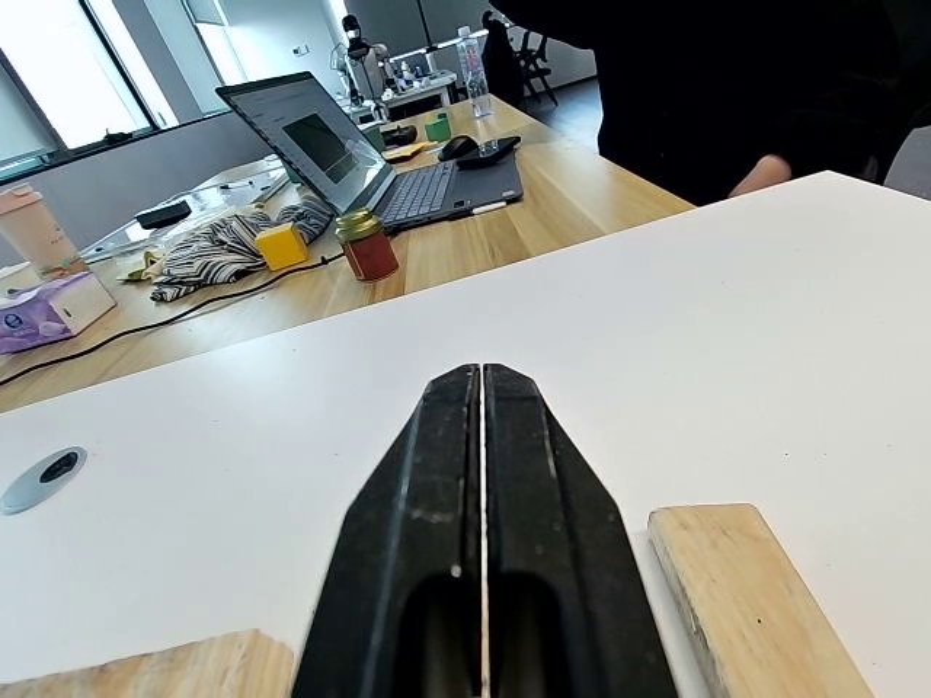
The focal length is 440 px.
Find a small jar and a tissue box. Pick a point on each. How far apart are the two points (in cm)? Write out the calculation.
Small jar: pixel (360, 231), depth ≈ 48.3 cm
Tissue box: pixel (47, 313), depth ≈ 59.2 cm
Gap in the image plane ≈ 45.8 cm
Depth gap = 59.2 - 48.3 = 10.9 cm
Total distance = sqrt(gap in the image plane^2 + depth gap^2) = sqrt(45.8^2 + 10.9^2) = 47.1 cm
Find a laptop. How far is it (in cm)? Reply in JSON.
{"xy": [288, 109], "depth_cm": 67.4}
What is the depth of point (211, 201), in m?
1.14
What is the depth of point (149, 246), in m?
0.91
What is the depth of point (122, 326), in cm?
57.5
